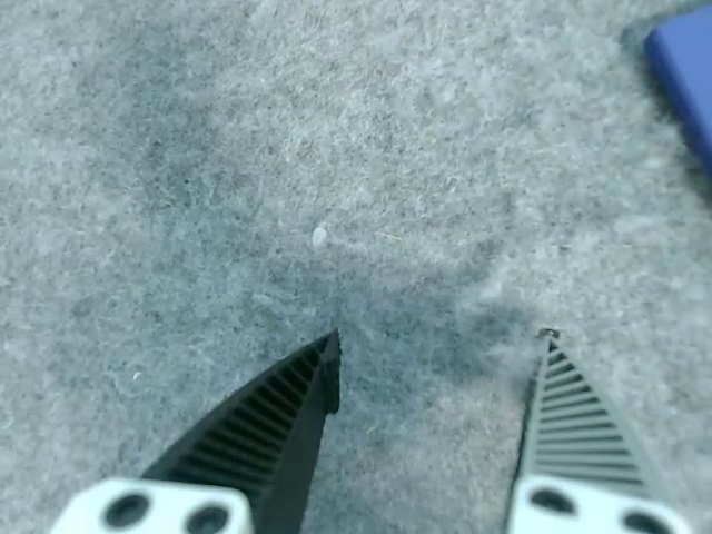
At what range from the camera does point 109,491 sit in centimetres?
7.4

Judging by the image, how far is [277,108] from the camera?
156mm

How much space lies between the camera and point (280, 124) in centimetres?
15.5

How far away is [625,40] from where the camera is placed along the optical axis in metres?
0.135

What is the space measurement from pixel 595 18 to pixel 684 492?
12.4 centimetres

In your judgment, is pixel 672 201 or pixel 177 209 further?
pixel 177 209

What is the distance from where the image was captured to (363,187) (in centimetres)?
14.7

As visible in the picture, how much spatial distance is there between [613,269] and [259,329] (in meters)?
0.098

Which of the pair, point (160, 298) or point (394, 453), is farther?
point (160, 298)

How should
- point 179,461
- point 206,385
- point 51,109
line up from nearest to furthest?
point 179,461
point 206,385
point 51,109

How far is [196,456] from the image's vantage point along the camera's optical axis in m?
0.087

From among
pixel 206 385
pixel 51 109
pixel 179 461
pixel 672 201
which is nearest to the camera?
pixel 179 461

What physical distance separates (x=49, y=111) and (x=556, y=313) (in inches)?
6.98

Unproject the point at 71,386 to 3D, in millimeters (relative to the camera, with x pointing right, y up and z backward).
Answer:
(-90, -37, -160)

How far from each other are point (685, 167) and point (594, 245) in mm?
30

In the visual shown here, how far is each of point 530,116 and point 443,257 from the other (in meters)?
0.045

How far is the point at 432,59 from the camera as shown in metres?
0.147

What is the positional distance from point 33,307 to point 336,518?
0.390ft

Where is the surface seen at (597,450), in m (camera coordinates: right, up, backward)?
(0.038, -0.028, -0.078)

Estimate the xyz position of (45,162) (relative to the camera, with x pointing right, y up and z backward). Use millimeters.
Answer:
(-106, 37, -173)

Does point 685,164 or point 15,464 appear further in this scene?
point 15,464

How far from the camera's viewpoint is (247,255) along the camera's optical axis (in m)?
0.153

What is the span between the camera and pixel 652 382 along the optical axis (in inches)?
4.88
